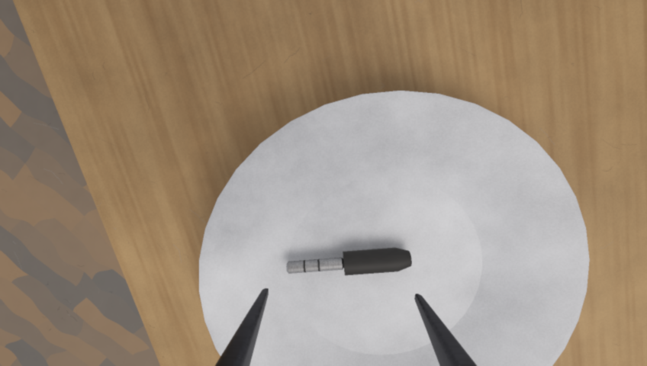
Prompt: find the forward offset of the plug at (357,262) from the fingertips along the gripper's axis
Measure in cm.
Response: 2.4

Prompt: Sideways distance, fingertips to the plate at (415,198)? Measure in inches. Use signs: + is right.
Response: +1.6

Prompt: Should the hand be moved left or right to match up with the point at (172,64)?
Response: left

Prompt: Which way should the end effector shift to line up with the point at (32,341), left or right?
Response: left

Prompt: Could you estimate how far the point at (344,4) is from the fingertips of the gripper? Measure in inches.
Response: 5.2

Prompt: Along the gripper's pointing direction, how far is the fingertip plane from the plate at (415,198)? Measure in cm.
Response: 3.8

